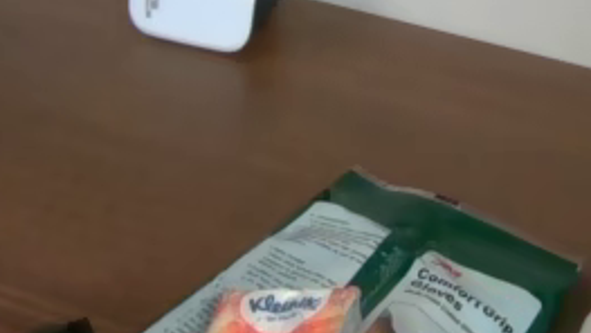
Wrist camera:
farther from camera: point x=522, y=30 than point x=167, y=149? Reply YES or NO.
YES
